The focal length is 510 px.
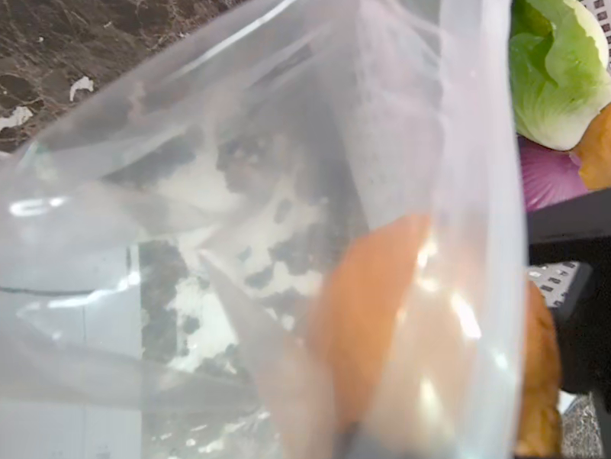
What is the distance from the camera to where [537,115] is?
0.31 meters

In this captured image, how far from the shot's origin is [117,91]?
0.788ft

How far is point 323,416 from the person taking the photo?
11.3 centimetres

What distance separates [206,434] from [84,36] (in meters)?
0.19

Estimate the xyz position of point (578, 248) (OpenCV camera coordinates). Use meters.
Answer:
(0.070, 0.004, 0.129)

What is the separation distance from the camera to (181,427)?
0.26 m

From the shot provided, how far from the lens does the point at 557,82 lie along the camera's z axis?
0.29m

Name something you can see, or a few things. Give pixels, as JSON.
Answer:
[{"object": "bag", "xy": [179, 192]}]

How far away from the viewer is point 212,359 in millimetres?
261

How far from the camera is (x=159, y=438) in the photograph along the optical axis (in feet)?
0.83

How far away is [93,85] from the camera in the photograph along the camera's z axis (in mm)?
240

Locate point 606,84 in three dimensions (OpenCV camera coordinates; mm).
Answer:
(197, -89, 315)
